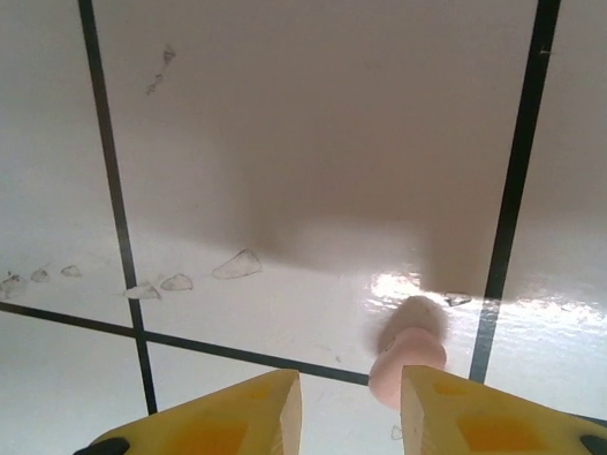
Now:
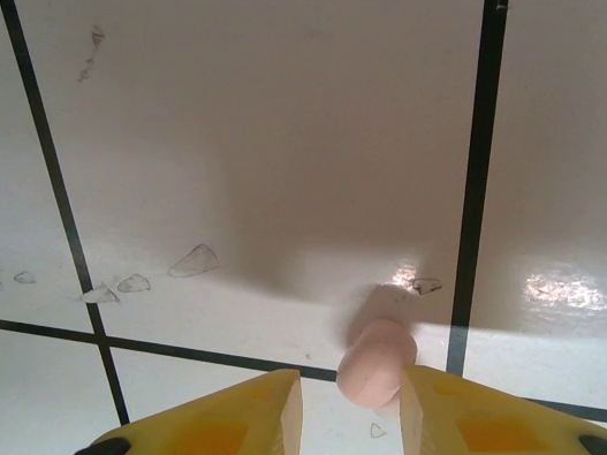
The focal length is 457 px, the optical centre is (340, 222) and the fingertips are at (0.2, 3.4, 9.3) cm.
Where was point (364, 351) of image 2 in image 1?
[397, 356]
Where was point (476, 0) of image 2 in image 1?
[522, 45]
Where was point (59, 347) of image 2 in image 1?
[97, 339]
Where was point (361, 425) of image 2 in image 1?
[383, 427]
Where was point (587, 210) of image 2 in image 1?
out of view
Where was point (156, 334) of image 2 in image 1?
[193, 331]
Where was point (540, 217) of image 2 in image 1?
[567, 240]
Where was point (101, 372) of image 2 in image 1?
[136, 365]
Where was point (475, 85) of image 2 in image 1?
[515, 118]
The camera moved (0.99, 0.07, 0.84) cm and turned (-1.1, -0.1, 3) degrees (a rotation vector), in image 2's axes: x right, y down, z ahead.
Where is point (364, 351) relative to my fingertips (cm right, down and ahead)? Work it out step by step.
Match in image 1: (397, 356)
Lens distortion: small
Corrected for the turn = (397, 356) rotated by (1.1, 0.1, -3) degrees = (404, 343)
Shift in x = 404 - 364 = 40 px
Pixels from centre = 404 - 340 = 64 px
Depth = (focal length * move right - pixels from centre * move ahead) / shift = (457 * 0.99 - 64 * 0.84) / 40 = (452.43 - 53.76) / 40 = 398.67 / 40 = 10.0 cm
Right of the camera = (x - centre x) * depth / focal length = (364 - 340) * 10.0 / 457 = 0.5 cm
Down from the camera = (y - centre y) * depth / focal length = (351 - 222) * 10.0 / 457 = 2.8 cm
From the fingertips = (right, down, depth) - fingertips = (0.5, 2.8, 10.0) - (0.2, 3.4, 9.3) = (0.3, -0.6, 0.7) cm
If I closed now, would that point be between the fingertips? maybe
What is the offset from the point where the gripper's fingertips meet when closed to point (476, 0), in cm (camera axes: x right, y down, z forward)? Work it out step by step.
Match in image 1: (522, 45)
Lens distortion: small
Corrected for the turn = (522, 45) rotated by (1.1, 0.1, -3) degrees = (515, 25)
Shift in x = 515 - 476 = 39 px
Pixels from centre = 515 - 340 = 175 px
Depth = (focal length * move right - pixels from centre * move ahead) / shift = (457 * 0.99 - 175 * 0.84) / 39 = (452.43 - 147) / 39 = 305.43 / 39 = 7.8 cm
Right of the camera = (x - centre x) * depth / focal length = (476 - 340) * 7.8 / 457 = 2.3 cm
Down from the camera = (y - centre y) * depth / focal length = (0 - 222) * 7.8 / 457 = -3.8 cm
From the fingertips = (right, down, depth) - fingertips = (2.3, -3.8, 7.8) - (0.2, 3.4, 9.3) = (2.1, -7.2, -1.5) cm
If I closed now, would that point be between the fingertips? no
